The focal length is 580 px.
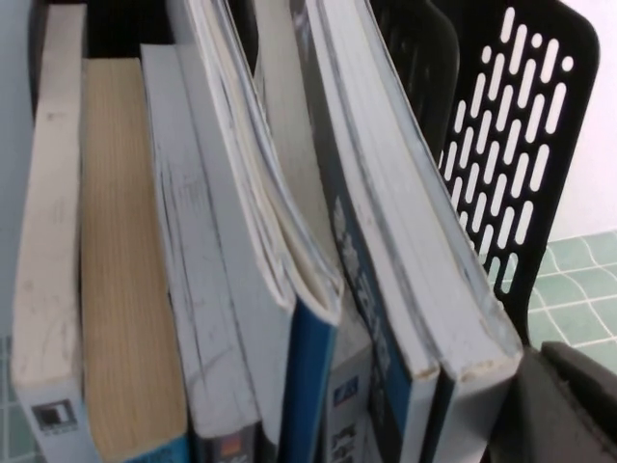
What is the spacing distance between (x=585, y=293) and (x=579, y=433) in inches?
22.86

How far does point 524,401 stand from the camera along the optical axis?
0.091 meters

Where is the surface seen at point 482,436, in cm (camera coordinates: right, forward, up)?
(3.4, 11.6, -3.9)

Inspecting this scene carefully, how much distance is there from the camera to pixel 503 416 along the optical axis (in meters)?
0.105

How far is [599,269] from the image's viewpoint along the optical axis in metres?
0.643

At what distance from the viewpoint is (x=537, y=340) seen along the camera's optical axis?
0.540 m

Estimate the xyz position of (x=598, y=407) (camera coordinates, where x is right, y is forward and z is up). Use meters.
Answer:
(0.044, 0.091, -0.026)

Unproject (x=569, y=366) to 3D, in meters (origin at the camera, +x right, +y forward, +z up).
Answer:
(0.045, 0.102, -0.022)

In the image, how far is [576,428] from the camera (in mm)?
82

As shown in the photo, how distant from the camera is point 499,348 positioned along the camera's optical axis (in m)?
0.106

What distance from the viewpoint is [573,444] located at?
0.078 m

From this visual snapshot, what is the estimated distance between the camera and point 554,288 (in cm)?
60.1

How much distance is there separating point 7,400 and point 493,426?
38.4cm

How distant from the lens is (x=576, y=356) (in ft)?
0.351
